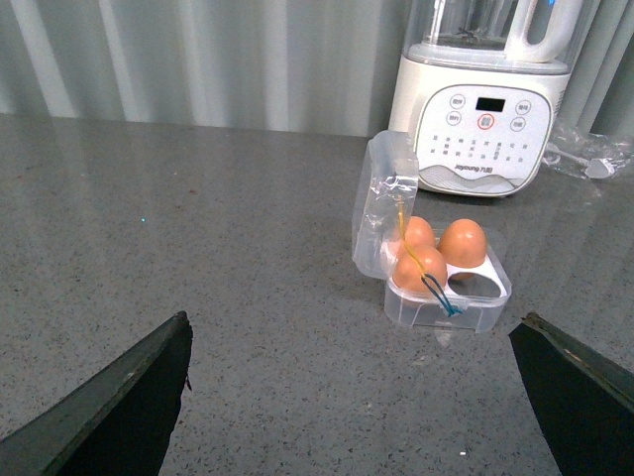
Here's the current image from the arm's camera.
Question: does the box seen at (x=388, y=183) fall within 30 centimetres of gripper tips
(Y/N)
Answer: Y

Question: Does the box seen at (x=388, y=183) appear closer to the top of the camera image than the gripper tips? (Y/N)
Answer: Y

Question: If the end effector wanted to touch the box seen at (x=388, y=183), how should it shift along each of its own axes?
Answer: right: 3.9 centimetres / down: 2.8 centimetres / forward: 17.0 centimetres

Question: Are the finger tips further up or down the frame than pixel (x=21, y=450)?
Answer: up

